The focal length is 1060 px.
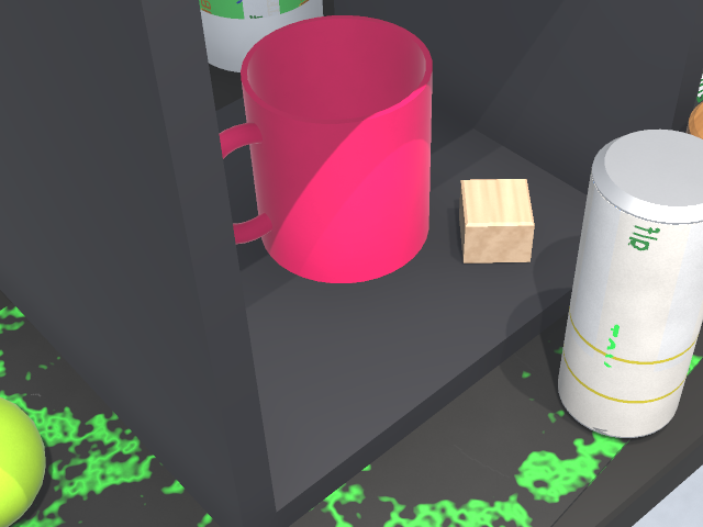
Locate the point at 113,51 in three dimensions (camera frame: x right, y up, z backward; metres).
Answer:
(-0.063, 0.057, -0.281)

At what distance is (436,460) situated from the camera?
463 mm

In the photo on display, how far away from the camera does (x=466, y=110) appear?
0.602 meters

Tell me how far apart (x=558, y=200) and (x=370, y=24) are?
13.7cm

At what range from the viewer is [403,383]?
1.553 ft

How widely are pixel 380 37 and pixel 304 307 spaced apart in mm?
136

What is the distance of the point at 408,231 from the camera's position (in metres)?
0.514

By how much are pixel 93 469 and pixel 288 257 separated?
137mm

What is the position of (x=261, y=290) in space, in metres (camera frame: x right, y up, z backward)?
(-0.044, -0.013, -0.518)

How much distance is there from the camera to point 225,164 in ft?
1.937

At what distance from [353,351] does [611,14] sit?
7.65 inches

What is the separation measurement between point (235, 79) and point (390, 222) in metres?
0.226

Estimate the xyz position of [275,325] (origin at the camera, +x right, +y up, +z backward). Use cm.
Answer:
(-3.6, -2.9, -50.1)

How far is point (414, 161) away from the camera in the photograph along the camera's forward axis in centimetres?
48.9

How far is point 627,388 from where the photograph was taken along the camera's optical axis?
1.443ft

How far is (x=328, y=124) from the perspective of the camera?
0.453m

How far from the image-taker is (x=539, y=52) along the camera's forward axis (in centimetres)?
53.4
